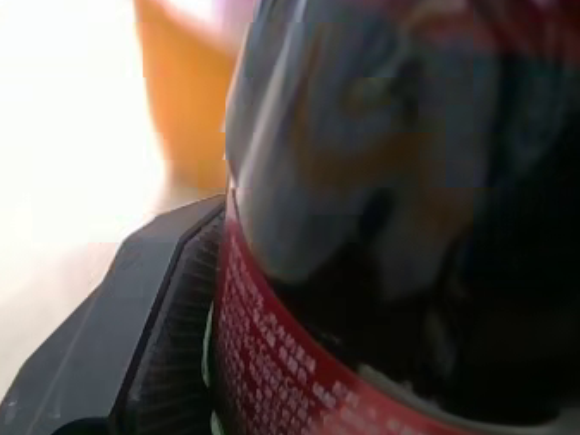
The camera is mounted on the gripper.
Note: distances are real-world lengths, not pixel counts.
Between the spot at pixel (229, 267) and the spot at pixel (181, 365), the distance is 1.2 centimetres.
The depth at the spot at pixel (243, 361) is 6.5 centimetres.
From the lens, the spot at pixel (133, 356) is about 6.4 centimetres away.
